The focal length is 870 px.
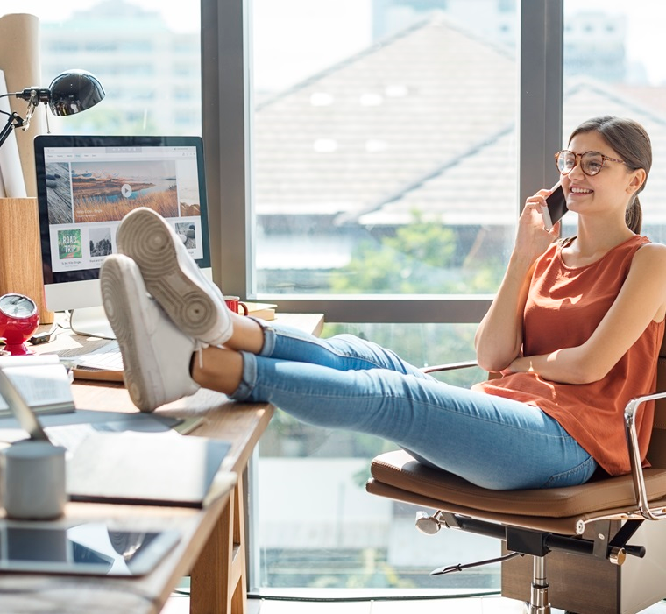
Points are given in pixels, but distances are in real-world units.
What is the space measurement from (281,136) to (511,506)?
1405 millimetres

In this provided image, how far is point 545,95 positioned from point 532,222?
1.72 feet

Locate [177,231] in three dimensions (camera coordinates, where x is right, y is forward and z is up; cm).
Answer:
(-43, 241, 21)

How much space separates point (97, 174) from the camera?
2221mm

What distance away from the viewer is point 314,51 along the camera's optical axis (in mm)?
2703

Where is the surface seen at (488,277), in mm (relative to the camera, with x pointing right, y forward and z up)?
(491, 2744, 94)

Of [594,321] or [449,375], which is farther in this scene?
[449,375]

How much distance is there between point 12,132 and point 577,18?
1.72 metres

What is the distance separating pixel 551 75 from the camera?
104 inches

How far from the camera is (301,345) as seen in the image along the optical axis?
1.70 m

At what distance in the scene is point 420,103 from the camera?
2.69 metres

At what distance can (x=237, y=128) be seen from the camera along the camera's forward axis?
8.82ft

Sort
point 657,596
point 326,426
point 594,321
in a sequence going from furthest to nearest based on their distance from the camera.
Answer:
point 657,596 > point 594,321 > point 326,426

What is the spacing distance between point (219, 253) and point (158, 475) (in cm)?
165

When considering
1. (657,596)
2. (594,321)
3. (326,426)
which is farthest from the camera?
(657,596)

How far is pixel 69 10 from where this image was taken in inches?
107

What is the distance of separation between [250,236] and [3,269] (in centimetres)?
77

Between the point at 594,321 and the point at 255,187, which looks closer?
the point at 594,321

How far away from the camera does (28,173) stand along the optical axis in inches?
102

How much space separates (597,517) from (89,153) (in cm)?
149

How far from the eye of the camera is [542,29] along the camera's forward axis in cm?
262

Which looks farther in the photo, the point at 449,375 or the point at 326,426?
the point at 449,375

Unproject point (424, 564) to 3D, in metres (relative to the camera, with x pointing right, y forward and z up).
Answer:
(0.29, 2.79, -0.83)
